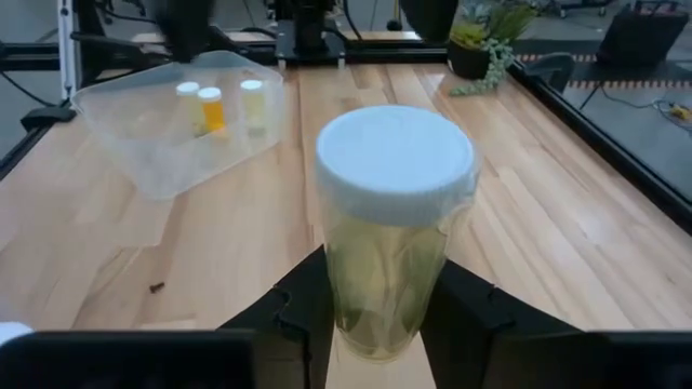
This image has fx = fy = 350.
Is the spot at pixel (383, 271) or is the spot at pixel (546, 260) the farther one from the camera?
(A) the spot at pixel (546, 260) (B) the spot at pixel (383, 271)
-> A
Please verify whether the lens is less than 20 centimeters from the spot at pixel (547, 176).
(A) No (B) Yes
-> A
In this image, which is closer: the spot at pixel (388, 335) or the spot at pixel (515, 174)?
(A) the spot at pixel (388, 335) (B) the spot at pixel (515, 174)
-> A
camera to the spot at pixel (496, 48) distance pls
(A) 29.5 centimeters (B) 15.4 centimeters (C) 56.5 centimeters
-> C
